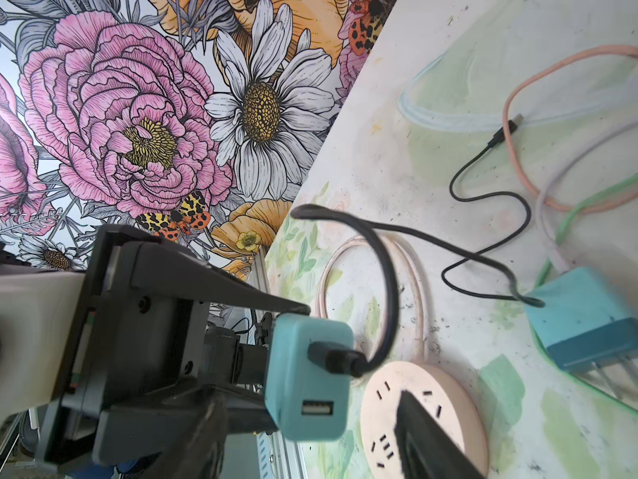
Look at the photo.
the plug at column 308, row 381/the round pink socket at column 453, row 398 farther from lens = round pink socket
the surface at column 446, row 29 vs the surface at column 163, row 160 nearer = surface at column 446, row 29
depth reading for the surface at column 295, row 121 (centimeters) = 58.8
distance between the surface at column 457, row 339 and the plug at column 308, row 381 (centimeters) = 18.4
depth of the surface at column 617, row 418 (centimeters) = 14.7
